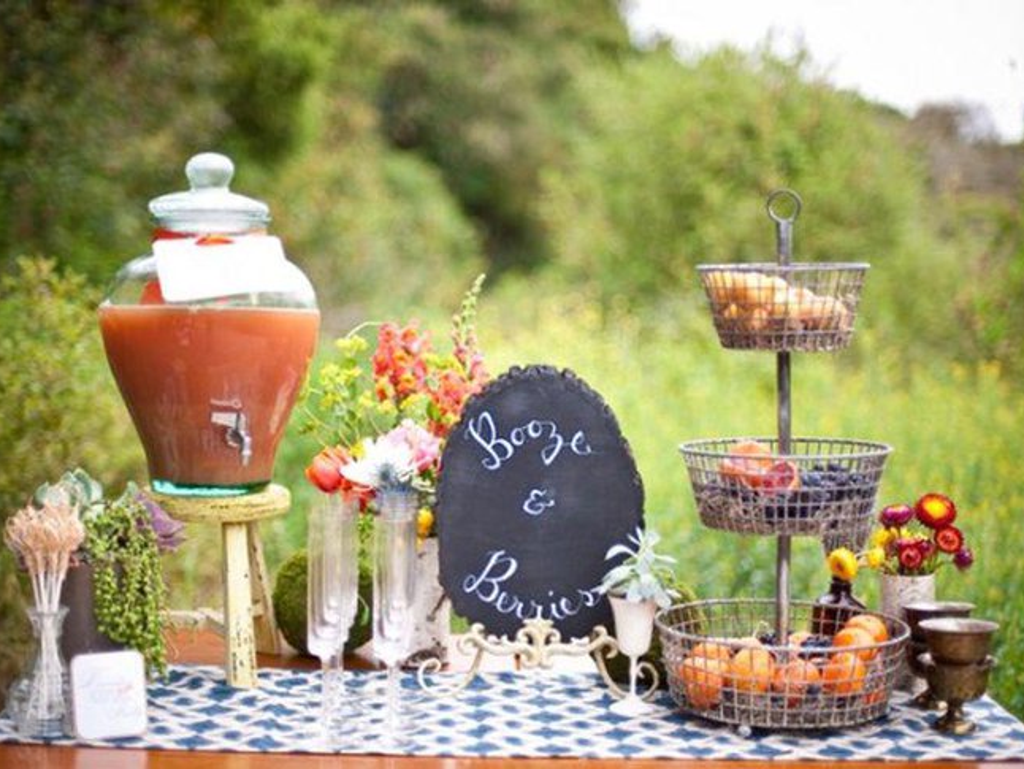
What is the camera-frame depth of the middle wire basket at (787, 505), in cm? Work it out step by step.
Edge pixels: (679, 451), (886, 464)
Physical size parallel to the image plane: about 29.2 cm
Size in pixels = sqrt((886 - 679)^2 + (464 - 451)^2) = 207 px
Focal length: about 1430 px
Depth = focal length * physical size / size in pixels = 1430 * 29.2 / 207 = 201.7 cm
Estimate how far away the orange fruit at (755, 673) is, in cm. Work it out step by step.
Edge pixels: (727, 671), (776, 671)
Physical size parallel to the image plane: about 6.8 cm
Size in pixels = 776 - 727 = 49 px
Depth = focal length * physical size / size in pixels = 1430 * 6.8 / 49 = 198.4 cm
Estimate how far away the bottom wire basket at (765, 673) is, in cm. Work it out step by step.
Edge pixels: (662, 664), (904, 664)
Physical size parallel to the image plane: about 34.2 cm
Size in pixels = 904 - 662 = 242 px
Depth = focal length * physical size / size in pixels = 1430 * 34.2 / 242 = 202.1 cm
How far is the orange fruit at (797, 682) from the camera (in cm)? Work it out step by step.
Edge pixels: (812, 661), (780, 696)
Physical size parallel to the image plane: about 6.5 cm
Size in pixels = sqrt((812 - 780)^2 + (696 - 661)^2) = 47 px
Depth = focal length * physical size / size in pixels = 1430 * 6.5 / 47 = 197.8 cm
